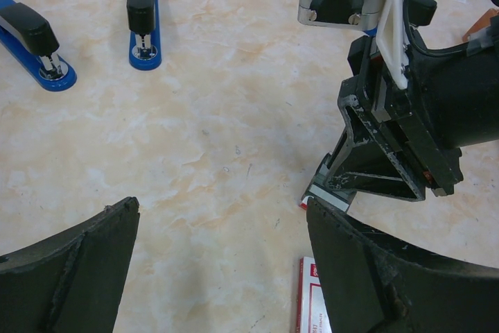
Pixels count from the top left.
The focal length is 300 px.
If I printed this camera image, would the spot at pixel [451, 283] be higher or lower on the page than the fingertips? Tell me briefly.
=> The spot at pixel [451, 283] is lower in the camera image.
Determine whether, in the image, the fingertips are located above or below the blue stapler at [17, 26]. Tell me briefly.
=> In the image, the fingertips are below the blue stapler at [17, 26].
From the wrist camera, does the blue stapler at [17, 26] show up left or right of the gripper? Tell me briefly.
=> Should be left.
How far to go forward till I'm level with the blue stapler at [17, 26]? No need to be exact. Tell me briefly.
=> Roughly 19 centimeters ahead of the tips.
